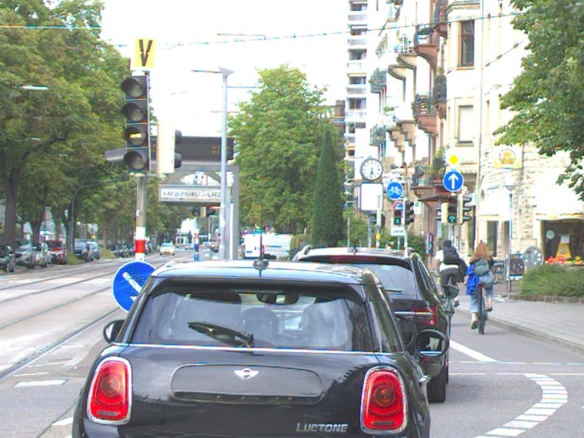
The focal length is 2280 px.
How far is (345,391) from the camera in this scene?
32.9ft

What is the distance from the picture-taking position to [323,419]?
1021 cm

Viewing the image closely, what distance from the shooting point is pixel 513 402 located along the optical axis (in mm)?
21836

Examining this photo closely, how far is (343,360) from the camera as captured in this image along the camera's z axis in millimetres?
10266

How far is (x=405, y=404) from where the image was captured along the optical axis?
10.3m
